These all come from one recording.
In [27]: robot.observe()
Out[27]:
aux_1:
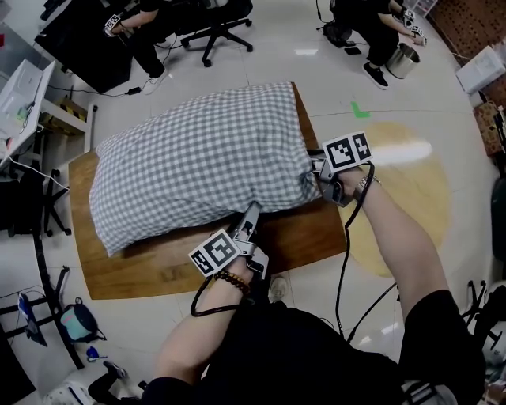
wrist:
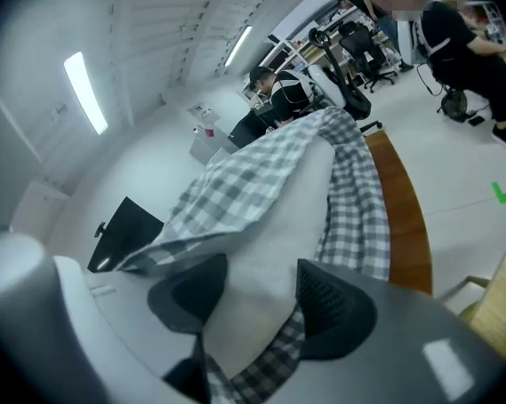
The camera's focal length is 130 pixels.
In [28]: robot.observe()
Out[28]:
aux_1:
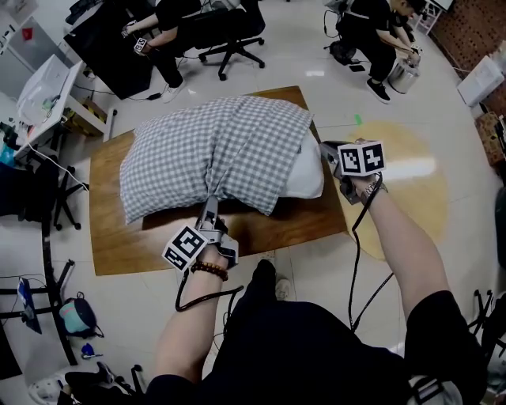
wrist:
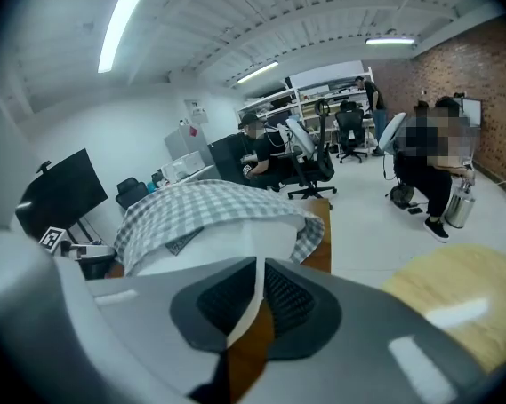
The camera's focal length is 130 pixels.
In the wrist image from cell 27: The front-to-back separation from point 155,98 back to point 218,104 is 2.0 feet.
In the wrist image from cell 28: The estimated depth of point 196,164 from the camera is 5.3 feet.
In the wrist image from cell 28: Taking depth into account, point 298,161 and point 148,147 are 7.4 feet apart.
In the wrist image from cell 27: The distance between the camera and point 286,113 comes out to 2.9 feet.
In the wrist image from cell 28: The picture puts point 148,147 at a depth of 5.9 feet.
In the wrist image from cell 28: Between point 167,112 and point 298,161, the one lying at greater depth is point 167,112.
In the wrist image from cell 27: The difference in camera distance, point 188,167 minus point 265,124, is 2.0 feet.
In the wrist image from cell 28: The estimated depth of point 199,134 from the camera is 6.9 feet.
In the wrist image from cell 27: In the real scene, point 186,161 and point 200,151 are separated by 1.2 feet, point to point.
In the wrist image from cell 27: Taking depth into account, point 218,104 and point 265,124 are 6.1 feet apart.
